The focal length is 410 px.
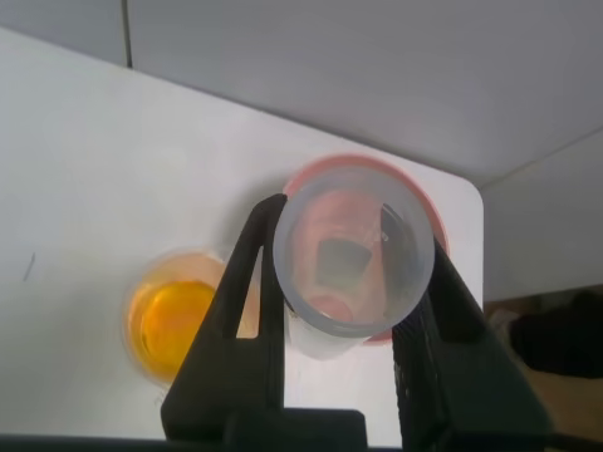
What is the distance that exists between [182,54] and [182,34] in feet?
0.07

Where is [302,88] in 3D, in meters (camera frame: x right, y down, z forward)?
(0.001, -0.120, 0.358)

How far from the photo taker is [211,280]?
0.33 m

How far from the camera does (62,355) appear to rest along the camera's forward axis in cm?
28.6

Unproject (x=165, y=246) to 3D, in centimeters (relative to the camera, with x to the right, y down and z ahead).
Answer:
(-11.1, 1.7, 33.0)

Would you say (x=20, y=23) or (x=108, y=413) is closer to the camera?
(x=108, y=413)

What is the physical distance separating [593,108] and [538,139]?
0.176 ft

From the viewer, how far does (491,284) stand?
0.84 m

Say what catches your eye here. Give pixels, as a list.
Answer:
- clear test tube (356, 266)

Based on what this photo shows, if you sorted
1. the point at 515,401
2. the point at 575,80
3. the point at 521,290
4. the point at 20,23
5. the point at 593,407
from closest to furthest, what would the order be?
the point at 515,401
the point at 575,80
the point at 20,23
the point at 521,290
the point at 593,407

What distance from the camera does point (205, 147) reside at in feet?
1.20

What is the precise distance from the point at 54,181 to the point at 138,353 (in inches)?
5.89

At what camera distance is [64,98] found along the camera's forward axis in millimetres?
339

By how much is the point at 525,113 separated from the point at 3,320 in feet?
1.44

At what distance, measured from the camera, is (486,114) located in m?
0.36

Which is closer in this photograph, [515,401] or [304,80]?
[515,401]

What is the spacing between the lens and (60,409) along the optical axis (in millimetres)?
277

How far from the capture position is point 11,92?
32.6 centimetres
